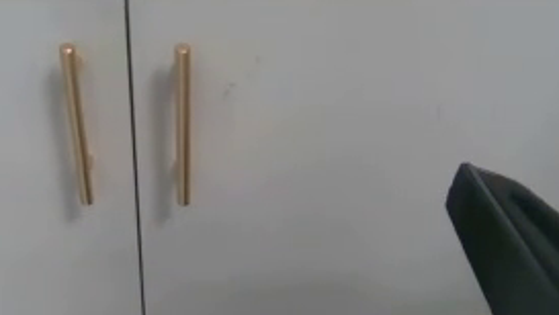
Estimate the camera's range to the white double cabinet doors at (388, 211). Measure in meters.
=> It's about 0.618 meters away.
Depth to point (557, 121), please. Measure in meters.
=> The camera is 0.577 meters from point (557, 121).
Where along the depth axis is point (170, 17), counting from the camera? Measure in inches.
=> 18.2 inches.
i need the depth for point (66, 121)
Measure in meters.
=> Depth: 0.503 meters.
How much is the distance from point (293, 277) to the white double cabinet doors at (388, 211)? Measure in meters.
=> That's roughly 0.112 meters.
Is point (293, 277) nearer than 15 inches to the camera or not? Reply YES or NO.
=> NO
